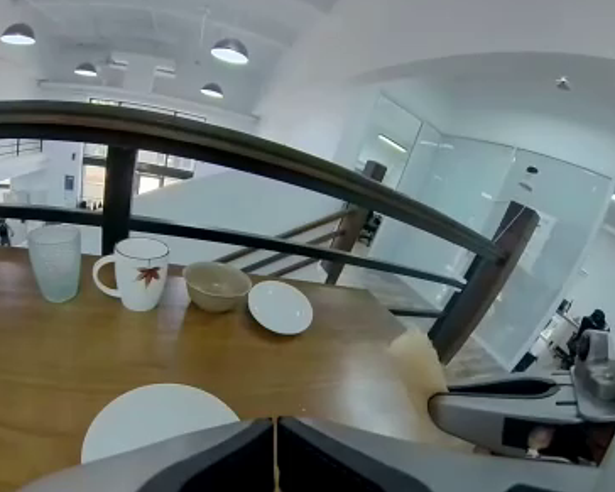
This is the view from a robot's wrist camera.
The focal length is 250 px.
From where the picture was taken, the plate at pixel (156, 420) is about 17.8cm away.
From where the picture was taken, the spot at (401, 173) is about 411.9cm away.
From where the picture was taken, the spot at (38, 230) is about 24.1cm away.
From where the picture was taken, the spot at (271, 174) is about 56.8cm away.
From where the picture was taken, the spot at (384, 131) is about 371.6cm away.
